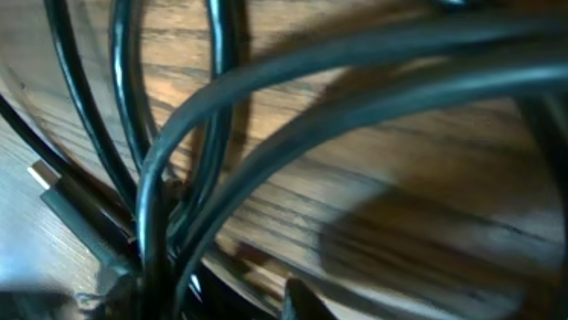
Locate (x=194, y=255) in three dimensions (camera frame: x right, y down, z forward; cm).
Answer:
(-1.8, 1.9, 10.1)

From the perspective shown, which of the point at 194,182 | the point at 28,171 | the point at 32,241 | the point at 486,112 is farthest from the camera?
the point at 32,241

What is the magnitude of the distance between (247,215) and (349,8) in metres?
0.06

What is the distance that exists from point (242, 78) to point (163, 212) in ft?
0.13

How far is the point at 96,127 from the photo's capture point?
0.12 m

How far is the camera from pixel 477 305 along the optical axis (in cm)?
8.4

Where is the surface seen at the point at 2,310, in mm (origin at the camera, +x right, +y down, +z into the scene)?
(-59, 32, 100)

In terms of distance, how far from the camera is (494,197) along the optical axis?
71mm

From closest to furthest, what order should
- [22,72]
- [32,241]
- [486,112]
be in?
[486,112]
[22,72]
[32,241]

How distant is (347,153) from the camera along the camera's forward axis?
82mm

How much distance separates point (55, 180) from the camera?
0.521 ft

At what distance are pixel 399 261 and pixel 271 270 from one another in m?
0.04

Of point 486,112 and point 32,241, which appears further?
point 32,241

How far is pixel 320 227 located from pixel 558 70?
0.179 feet

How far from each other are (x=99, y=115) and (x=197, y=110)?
5.0cm

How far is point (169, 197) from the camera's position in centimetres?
10.9

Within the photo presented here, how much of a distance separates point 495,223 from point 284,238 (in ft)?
0.15

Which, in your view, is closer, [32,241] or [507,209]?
[507,209]

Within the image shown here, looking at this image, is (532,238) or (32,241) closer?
(532,238)

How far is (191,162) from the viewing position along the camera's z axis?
0.11 metres

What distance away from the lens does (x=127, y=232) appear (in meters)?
0.15

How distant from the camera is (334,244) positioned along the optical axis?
0.319ft

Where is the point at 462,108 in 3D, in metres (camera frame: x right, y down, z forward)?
(0.022, -0.007, 0.066)
